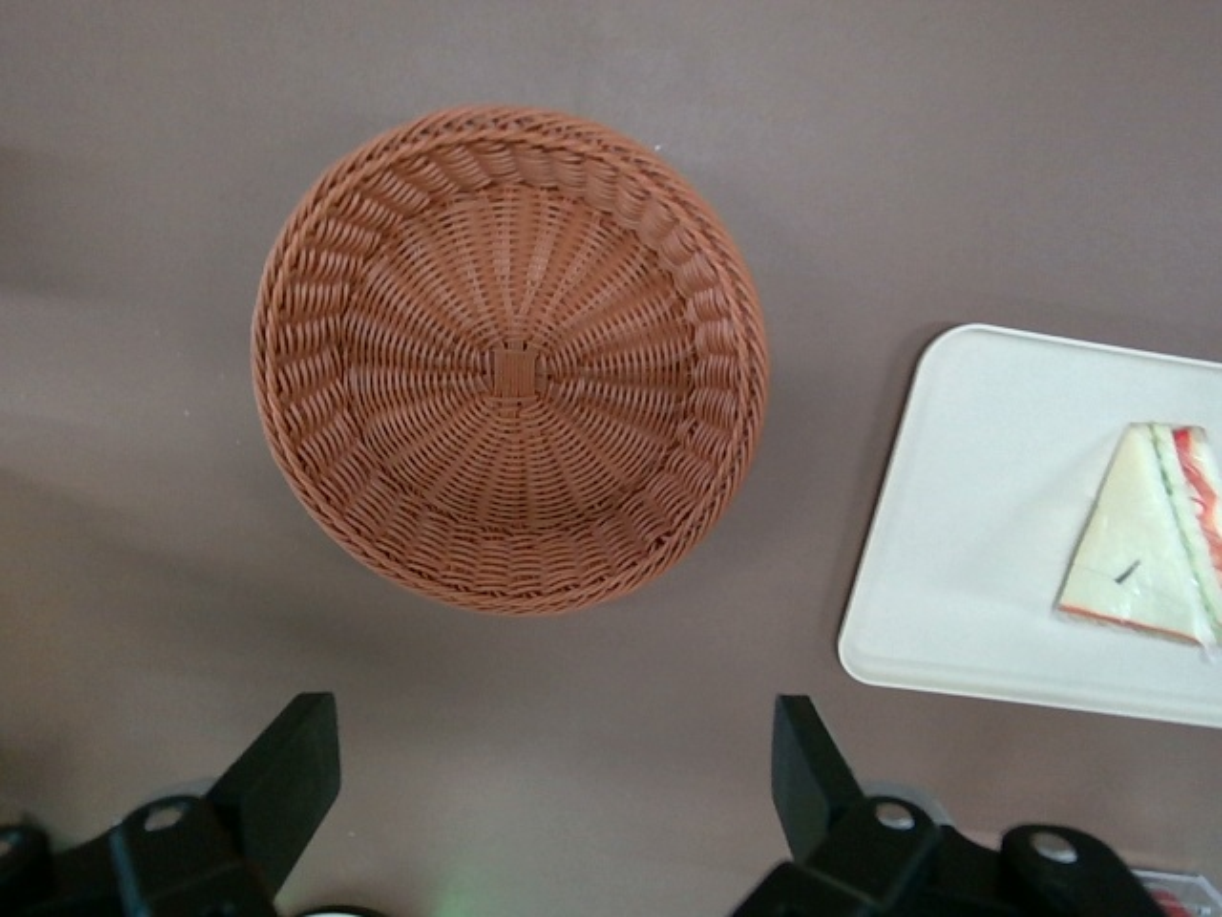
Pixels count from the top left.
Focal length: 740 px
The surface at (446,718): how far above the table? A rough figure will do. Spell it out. zero inches
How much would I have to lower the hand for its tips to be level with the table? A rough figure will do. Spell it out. thirteen inches
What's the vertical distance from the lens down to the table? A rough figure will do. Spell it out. eighteen inches
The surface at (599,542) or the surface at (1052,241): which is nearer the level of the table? the surface at (1052,241)
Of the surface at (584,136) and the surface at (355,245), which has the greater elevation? the surface at (584,136)
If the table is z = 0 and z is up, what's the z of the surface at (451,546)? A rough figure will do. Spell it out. one inch
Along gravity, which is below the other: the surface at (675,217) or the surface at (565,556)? the surface at (565,556)
